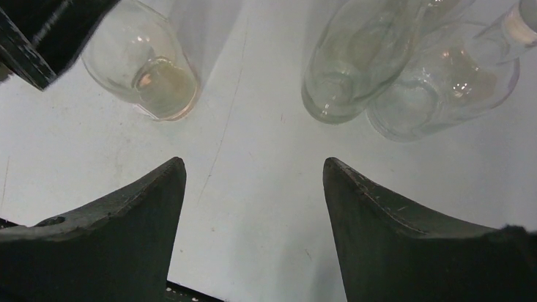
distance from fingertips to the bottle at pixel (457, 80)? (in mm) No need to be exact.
Measured at the fingertips, my distance to the bottle at pixel (457, 80) is 220 millimeters.
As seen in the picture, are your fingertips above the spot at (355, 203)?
Yes.
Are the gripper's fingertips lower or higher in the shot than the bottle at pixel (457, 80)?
In the shot, the gripper's fingertips appear lower than the bottle at pixel (457, 80).
